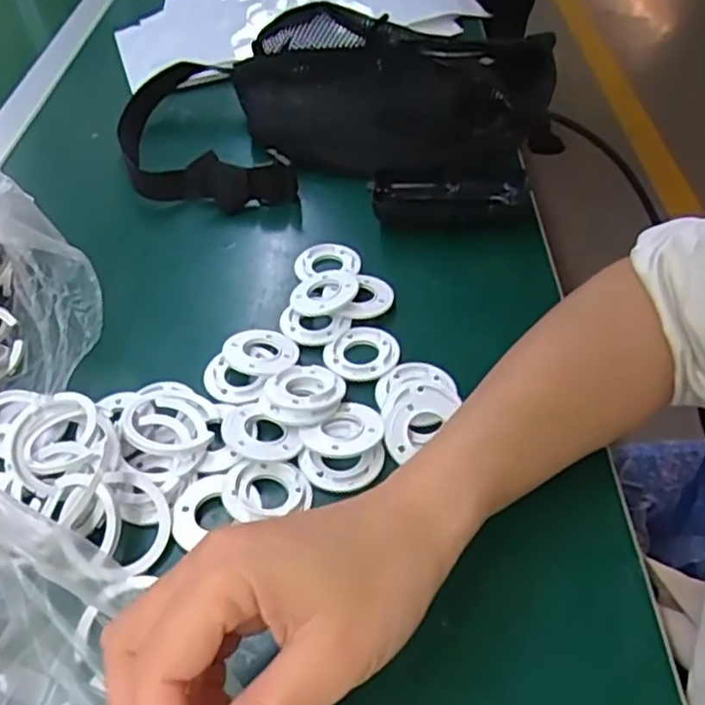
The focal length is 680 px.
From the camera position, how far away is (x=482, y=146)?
581 millimetres

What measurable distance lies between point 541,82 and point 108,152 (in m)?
0.39

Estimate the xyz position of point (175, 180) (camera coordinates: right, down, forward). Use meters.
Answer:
(-0.141, -0.137, 0.536)

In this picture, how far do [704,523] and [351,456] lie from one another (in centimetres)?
92.1

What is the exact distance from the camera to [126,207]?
21.08 inches

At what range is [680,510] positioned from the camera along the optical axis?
1063 mm

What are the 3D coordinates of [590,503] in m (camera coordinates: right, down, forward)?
(0.112, 0.071, 0.327)

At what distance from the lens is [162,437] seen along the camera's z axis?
36.5 centimetres

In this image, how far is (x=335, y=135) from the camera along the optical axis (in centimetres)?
57.9

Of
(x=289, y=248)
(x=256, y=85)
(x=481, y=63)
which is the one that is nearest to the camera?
(x=289, y=248)

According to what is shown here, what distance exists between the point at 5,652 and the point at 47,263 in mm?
223

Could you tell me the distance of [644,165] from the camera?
0.66 meters

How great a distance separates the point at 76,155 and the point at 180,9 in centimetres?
37.3

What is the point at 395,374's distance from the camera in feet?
1.31

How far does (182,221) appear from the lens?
20.79 inches

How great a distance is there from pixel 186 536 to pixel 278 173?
0.31 meters

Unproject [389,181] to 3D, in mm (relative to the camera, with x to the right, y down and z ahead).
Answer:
(28, -131, 523)

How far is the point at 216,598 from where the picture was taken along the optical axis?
21.3 cm

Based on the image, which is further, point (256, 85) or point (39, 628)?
point (256, 85)

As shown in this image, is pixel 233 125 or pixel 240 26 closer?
pixel 233 125

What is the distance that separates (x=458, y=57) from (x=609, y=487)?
0.37 m

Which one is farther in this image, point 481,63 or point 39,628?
point 481,63

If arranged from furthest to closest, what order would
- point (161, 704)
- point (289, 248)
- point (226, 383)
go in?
point (289, 248)
point (226, 383)
point (161, 704)
